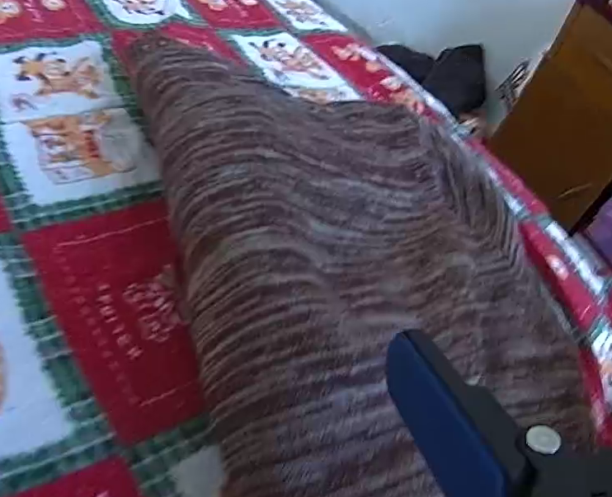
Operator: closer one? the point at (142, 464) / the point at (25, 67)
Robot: The point at (142, 464).
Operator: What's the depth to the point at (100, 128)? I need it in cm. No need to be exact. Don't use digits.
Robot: Twenty-four centimetres.
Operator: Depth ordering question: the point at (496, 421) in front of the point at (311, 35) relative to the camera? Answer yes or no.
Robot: Yes.
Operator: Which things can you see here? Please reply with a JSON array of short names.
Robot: ["striped knit item", "patchwork-patterned cover", "dark gripper finger", "black item in the background", "brown wooden furniture", "pale wall"]
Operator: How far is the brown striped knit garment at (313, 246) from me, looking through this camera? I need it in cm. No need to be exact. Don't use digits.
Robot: Nineteen centimetres.
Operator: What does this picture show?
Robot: A brown striped knit item lies spread out on a colorful patchwork-patterned cover, with part of a dark gripper in the foreground.
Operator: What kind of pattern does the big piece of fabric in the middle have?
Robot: It has thin, wavy stripes in brown and grayish tones.
